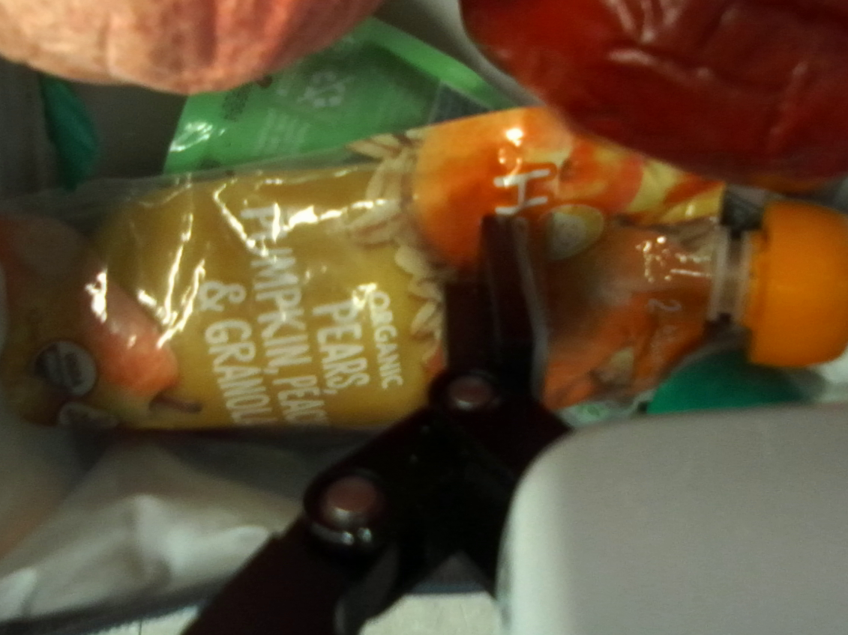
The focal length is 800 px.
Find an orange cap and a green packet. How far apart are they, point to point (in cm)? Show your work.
Orange cap: pixel (804, 266), depth ~ 14.7 cm
Green packet: pixel (380, 84), depth ~ 15.1 cm
Difference in the image plane ~ 8.5 cm
Depth difference = 15.1 - 14.7 = 0.4 cm
Straight-line distance = sqrt(difference in the image plane**2 + depth difference**2) = sqrt(8.5**2 + 0.4**2) = 8.5 cm
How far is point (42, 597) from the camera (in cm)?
12.6
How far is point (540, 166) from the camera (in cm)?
15.0
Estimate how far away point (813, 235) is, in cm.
14.7
